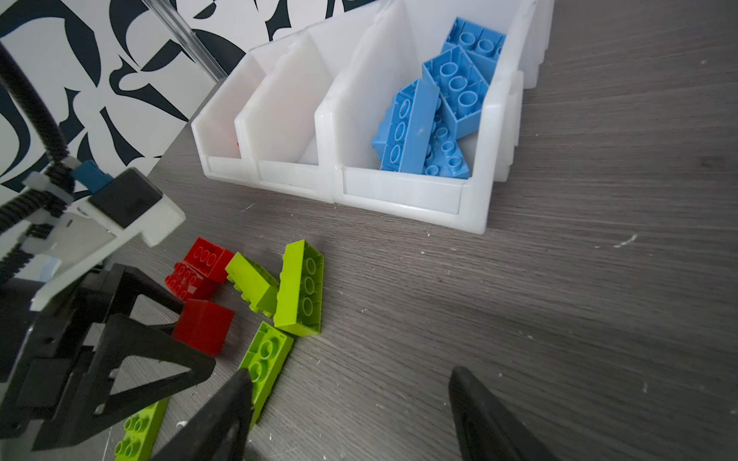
[request] If the gripper wants to line up with the lime green lego seen at (301, 277), which way should it move laterally?
[reply] left
[request] So, the blue brick seen at (452, 71) or the green brick seen at (270, 346), which would you say is farther from the gripper's fingertips?
[reply] blue brick
[request] which way does the lime green lego seen at (301, 277) move in the image to get to the blue brick seen at (452, 71), up or down?
[reply] up
